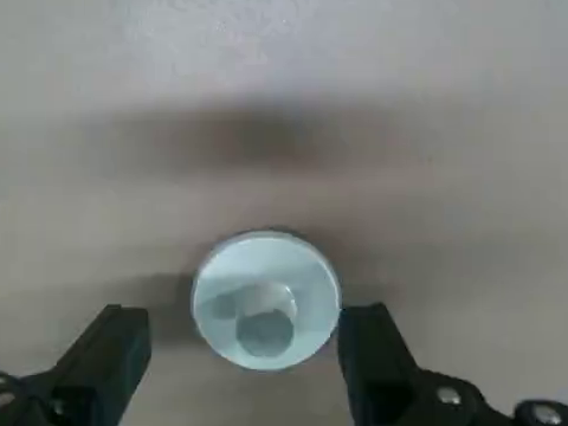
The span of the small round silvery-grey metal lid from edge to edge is 6.1 centimeters.
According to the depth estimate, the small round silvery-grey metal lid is 18.5 centimeters from the camera.
